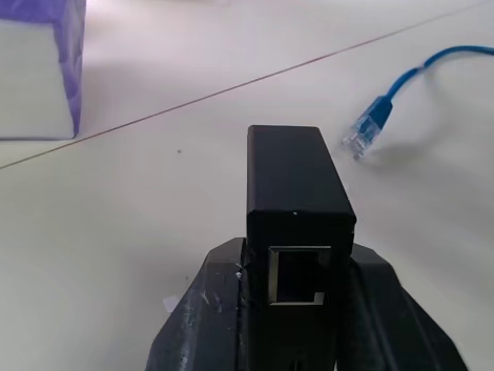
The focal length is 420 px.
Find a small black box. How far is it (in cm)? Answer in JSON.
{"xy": [302, 221], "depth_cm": 7.5}
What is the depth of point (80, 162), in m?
0.179
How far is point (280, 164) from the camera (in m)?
0.092
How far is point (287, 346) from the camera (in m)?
0.085
